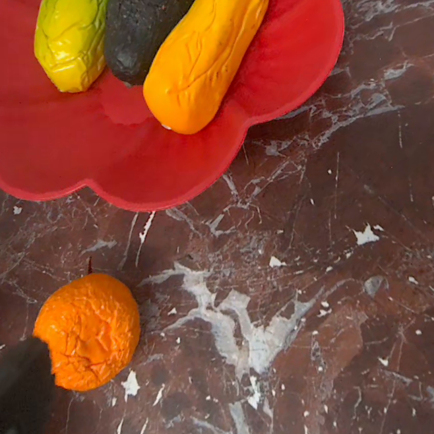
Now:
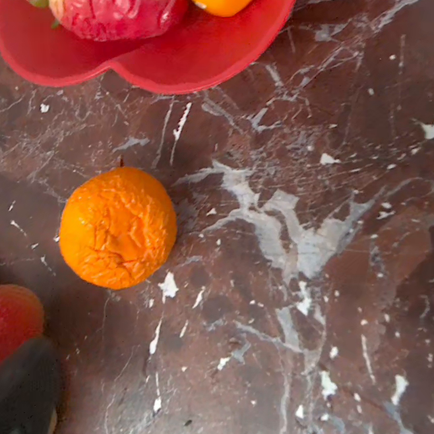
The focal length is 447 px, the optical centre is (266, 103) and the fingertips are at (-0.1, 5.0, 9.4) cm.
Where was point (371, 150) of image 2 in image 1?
[312, 253]
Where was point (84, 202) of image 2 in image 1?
[58, 311]
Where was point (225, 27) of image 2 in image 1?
[188, 147]
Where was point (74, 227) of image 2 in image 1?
[47, 334]
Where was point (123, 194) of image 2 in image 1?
[93, 301]
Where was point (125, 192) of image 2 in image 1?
[95, 300]
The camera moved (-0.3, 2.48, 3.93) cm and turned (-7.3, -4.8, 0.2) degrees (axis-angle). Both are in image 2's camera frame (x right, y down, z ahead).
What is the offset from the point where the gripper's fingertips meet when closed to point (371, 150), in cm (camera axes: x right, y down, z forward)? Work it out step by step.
Match in image 1: (312, 253)
Lens distortion: small, but non-square pixels can throw off triangulation
Estimated depth: about 20.4 cm
Right of the camera = (x - centre x) * depth / focal length = (371 - 266) * 20.4 / 447 = 4.8 cm
Down from the camera = (y - centre y) * depth / focal length = (150 - 103) * 20.4 / 447 = 2.1 cm
From the fingertips = (right, down, depth) - fingertips = (4.8, 2.1, 20.4) - (-0.1, 5.0, 9.4) = (4.9, -2.9, 11.0) cm
Would closing now pinch that exact spot? no
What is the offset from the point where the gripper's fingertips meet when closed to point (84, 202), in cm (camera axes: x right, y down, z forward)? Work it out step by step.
Match in image 1: (58, 311)
Lens distortion: small, but non-square pixels can throw off triangulation
Estimated depth: about 18.5 cm
Right of the camera: about -7.5 cm
Down from the camera: about 3.9 cm
From the fingertips = (right, down, depth) - fingertips = (-7.5, 3.9, 18.5) - (-0.1, 5.0, 9.4) = (-7.4, -1.1, 9.1) cm
Would closing now pinch that exact spot? no
